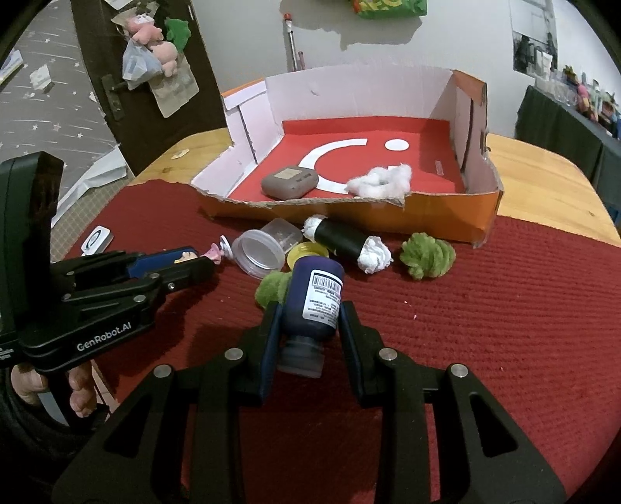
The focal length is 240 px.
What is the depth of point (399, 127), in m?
0.292
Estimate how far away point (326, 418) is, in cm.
10.8
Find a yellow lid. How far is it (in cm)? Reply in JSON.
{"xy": [302, 249], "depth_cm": 17.6}
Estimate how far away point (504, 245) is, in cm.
15.3
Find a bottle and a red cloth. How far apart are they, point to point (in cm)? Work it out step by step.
Bottle: pixel (313, 294), depth ~ 10.6 cm
Red cloth: pixel (501, 294), depth ~ 12.8 cm
Gap across the image ~ 13.5 cm
Depth gap = 12.8 - 10.6 = 2.2 cm
Total distance = sqrt(gap across the image**2 + depth gap**2) = sqrt(13.5**2 + 2.2**2) = 13.7 cm
